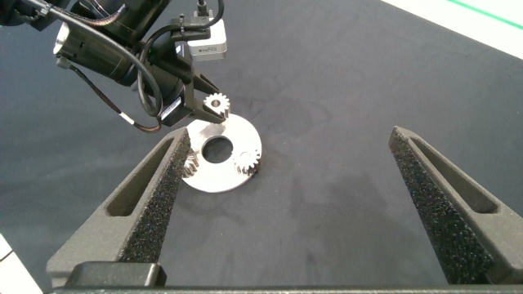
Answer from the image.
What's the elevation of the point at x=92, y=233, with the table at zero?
It's 303 mm up.

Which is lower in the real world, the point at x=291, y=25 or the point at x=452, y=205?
The point at x=291, y=25 is lower.

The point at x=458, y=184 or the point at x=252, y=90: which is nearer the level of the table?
The point at x=252, y=90 is lower.

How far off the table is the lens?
The camera is at 376 mm.

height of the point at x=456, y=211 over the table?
It's 296 mm up.

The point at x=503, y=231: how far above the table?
Its height is 303 mm.

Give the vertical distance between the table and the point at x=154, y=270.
It's 308 mm up.

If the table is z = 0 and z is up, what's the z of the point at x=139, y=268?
It's 308 mm up.

